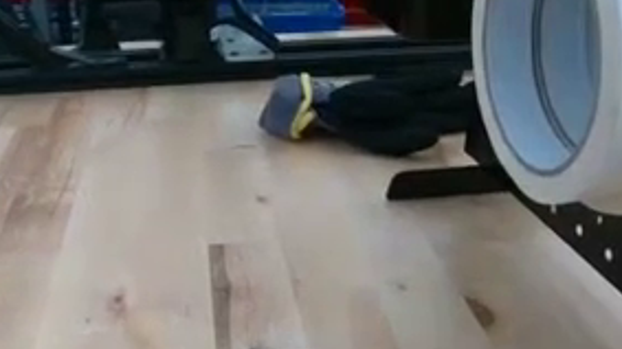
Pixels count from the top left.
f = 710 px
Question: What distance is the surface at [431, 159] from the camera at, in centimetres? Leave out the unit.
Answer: 54.5

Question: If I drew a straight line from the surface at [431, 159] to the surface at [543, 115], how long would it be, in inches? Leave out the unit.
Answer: 10.4

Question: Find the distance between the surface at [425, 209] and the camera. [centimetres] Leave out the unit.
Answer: 47.7

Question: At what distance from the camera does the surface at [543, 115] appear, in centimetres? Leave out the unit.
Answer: 28.0

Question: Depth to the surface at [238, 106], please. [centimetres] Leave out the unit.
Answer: 65.7

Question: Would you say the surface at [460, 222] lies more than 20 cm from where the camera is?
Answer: yes

